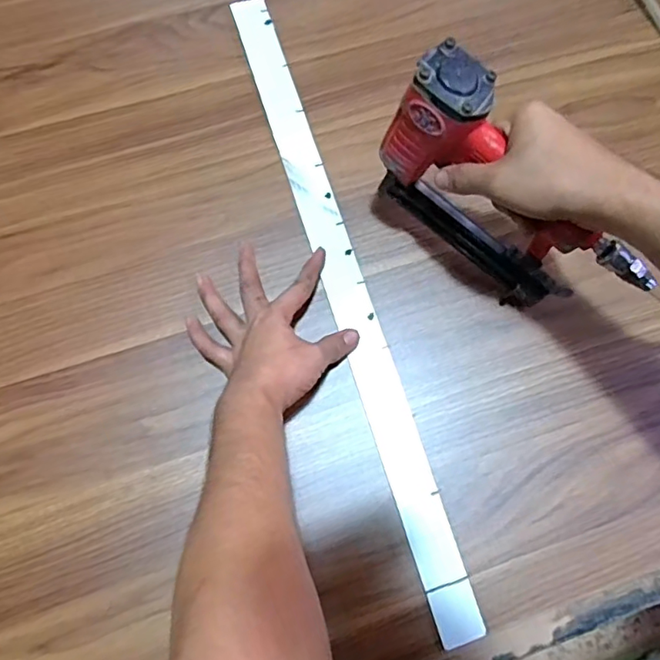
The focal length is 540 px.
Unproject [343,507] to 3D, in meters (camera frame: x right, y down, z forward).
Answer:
(0.014, 0.166, 0.511)

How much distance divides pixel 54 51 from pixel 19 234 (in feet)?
0.78

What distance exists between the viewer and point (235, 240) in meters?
0.58

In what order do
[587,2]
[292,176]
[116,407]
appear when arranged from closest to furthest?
[116,407], [292,176], [587,2]

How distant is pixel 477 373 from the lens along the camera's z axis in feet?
1.79

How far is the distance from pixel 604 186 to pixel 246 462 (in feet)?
1.00

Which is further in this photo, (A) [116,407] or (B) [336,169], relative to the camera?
(B) [336,169]

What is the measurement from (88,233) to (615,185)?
505 mm

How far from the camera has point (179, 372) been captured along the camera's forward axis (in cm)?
55.1

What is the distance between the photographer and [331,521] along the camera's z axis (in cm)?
50.7

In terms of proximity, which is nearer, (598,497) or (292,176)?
(598,497)

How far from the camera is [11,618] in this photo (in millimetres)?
497

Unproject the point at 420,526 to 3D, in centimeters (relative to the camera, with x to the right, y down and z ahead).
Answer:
(8.5, 18.2, 50.0)

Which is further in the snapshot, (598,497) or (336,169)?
(336,169)

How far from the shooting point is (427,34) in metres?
0.66

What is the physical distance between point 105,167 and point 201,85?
0.467ft

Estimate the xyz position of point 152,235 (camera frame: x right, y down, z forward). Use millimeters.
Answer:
(-186, -100, 581)

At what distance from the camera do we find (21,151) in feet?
2.02

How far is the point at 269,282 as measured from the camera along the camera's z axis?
1.852 ft

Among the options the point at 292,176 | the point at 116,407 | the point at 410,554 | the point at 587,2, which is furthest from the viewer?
the point at 587,2

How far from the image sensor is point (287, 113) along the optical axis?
2.023ft

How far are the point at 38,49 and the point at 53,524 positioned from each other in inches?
21.30

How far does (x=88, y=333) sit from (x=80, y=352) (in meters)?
0.02
